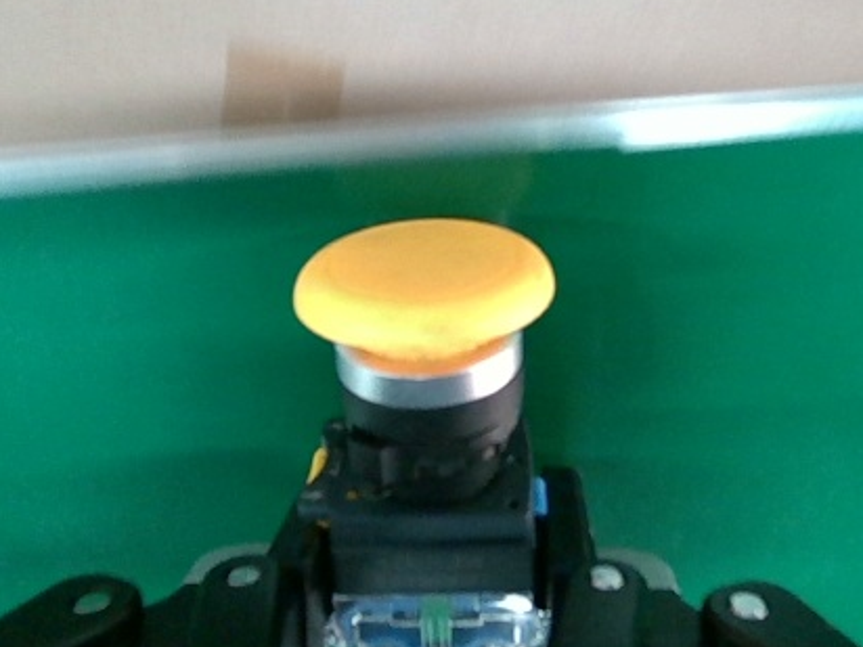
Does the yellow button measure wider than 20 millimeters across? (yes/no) Yes.
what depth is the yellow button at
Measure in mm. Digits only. 126
